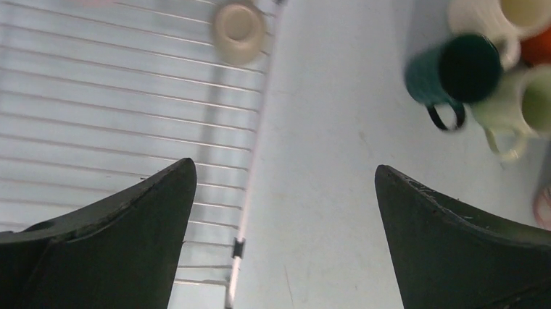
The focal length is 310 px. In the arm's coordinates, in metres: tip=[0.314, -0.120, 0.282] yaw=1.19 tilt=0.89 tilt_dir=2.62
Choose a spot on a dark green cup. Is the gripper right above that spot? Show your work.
Dark green cup: pixel (453, 73)
Going straight down, the gripper lands at: (251, 148)
Offset right in the picture: about 0.294 m
Offset up in the picture: about 0.107 m
Picture right, in the arm's axes = (cos(yaw), sin(yaw)) = (cos(1.19), sin(1.19)) = (0.372, 0.928)
Picture up, in the arm's axes = (-sin(yaw), cos(yaw)) = (-0.928, 0.372)
Move = offset right * picture right + offset up * picture up = 0.294 * (0.372, 0.928) + 0.107 * (-0.928, 0.372) = (0.010, 0.313) m
Goal = tip + move = (0.314, -0.120) + (0.010, 0.313) = (0.324, 0.193) m
Length of the move = sqrt(0.010^2 + 0.313^2) = 0.313 m
Lined up (within 0.02 m)? 0.313 >= 0.02, so no
